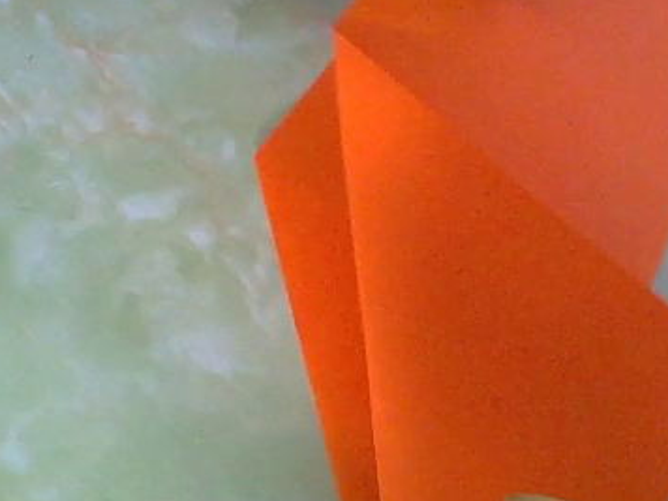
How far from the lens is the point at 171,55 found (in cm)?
19.3

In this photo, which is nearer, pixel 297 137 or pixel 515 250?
pixel 515 250

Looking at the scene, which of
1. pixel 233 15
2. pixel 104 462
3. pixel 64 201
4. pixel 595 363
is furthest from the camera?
pixel 233 15

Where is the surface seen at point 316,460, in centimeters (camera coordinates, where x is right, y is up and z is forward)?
(-0.4, -4.4, 15.3)

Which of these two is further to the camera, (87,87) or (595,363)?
(87,87)

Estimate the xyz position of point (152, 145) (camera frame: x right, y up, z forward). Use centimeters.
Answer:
(-4.5, 2.6, 18.1)

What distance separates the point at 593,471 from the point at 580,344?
0.021 meters

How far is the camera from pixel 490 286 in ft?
0.421

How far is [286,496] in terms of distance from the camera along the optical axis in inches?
5.89

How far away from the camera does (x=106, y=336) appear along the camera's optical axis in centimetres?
16.0

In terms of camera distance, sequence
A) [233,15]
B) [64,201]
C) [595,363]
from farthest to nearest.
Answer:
1. [233,15]
2. [64,201]
3. [595,363]

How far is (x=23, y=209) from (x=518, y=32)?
0.388 feet

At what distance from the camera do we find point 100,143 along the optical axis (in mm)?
180

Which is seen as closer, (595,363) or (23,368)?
(595,363)

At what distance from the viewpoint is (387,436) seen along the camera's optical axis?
0.131 metres

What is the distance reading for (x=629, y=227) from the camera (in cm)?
17.0

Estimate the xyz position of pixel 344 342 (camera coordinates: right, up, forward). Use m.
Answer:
(0.002, -0.020, 0.161)

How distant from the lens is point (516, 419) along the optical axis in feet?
0.411

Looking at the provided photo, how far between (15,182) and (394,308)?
0.329 feet

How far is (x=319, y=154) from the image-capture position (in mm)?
175

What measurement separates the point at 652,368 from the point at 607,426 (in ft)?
0.040

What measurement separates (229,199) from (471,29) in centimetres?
7.0

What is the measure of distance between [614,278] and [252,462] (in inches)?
3.17
